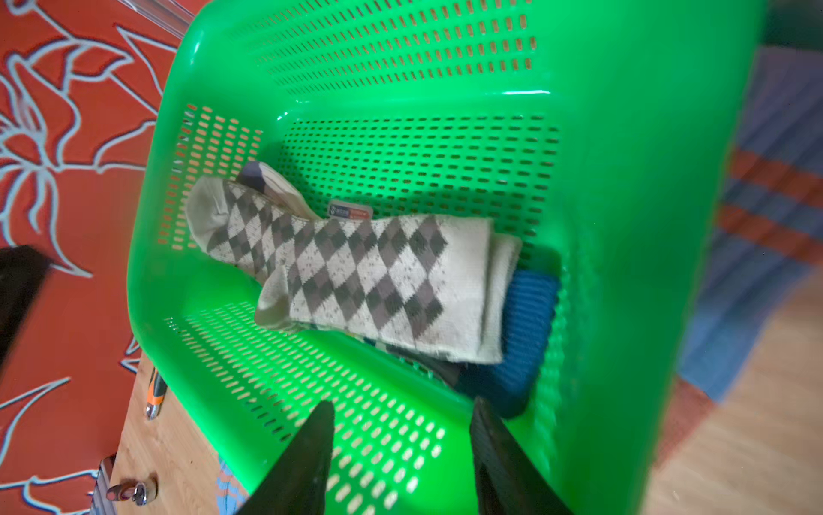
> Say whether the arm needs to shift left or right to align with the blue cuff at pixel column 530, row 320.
Right.
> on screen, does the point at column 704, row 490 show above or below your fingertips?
The point at column 704, row 490 appears below the fingertips in the camera image.
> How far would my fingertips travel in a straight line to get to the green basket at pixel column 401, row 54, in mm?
203 mm in a straight line.
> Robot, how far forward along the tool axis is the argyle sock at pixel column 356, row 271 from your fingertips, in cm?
Roughly 11.3 cm.
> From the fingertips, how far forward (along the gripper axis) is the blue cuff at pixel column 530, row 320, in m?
0.058 m ahead.
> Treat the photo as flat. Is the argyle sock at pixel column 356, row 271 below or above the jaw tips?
In the photo, the argyle sock at pixel column 356, row 271 is above the jaw tips.
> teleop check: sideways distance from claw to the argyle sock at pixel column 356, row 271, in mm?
That's 34 mm to the left.
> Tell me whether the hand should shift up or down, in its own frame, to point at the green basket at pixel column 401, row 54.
Shift up.
